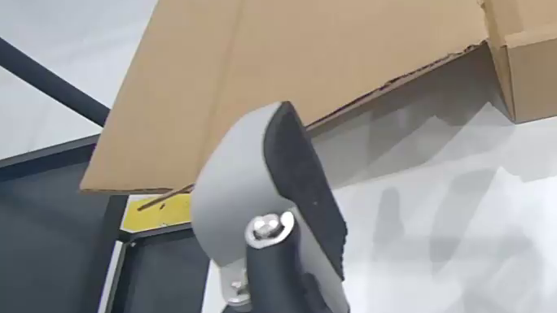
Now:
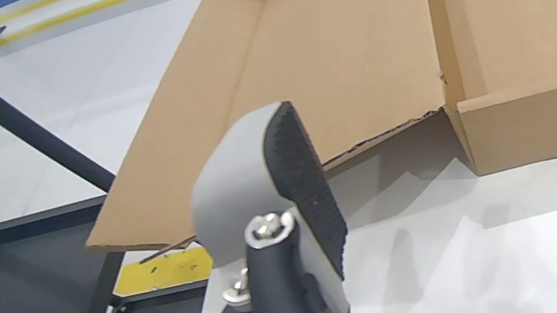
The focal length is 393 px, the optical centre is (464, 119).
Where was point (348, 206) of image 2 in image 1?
[373, 151]
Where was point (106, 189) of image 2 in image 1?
[102, 127]
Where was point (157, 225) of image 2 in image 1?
[156, 170]
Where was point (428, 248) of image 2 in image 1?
[458, 202]
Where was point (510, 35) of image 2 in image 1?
out of view
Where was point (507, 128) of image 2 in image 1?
out of view
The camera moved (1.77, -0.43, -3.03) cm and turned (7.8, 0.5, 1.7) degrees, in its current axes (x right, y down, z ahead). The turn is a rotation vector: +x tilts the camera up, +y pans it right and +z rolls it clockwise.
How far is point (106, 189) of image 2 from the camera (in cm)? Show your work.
Same point in image 1: (102, 127)
Lens distortion: too large to triangulate
Estimated depth ≈ 50.1 cm
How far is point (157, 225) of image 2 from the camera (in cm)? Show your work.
Same point in image 1: (156, 170)
Lens distortion: too large to triangulate
Estimated depth ≈ 25.2 cm
